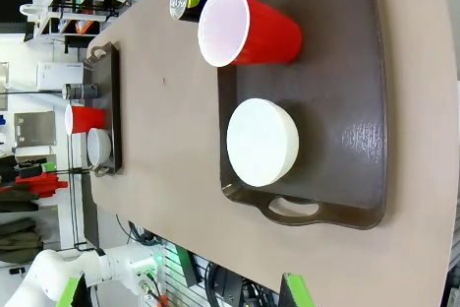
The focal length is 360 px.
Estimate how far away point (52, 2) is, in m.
2.877
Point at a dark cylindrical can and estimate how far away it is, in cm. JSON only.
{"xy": [188, 0], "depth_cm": 44.0}
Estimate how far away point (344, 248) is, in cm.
40.4
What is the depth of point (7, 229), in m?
4.052
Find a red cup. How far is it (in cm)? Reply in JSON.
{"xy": [227, 40], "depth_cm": 41.5}
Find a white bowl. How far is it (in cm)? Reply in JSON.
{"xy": [262, 134], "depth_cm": 43.1}
